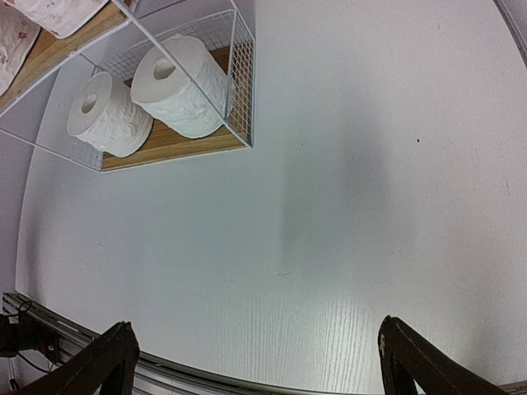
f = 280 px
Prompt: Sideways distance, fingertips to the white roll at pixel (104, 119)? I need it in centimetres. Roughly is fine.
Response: Left by 21 centimetres.

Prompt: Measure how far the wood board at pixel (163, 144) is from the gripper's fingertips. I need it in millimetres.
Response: About 382 millimetres.

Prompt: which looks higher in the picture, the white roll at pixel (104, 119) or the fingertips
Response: The white roll at pixel (104, 119).

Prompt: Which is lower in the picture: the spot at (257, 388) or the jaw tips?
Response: The spot at (257, 388).

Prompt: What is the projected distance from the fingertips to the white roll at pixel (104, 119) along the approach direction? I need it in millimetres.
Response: About 306 millimetres.

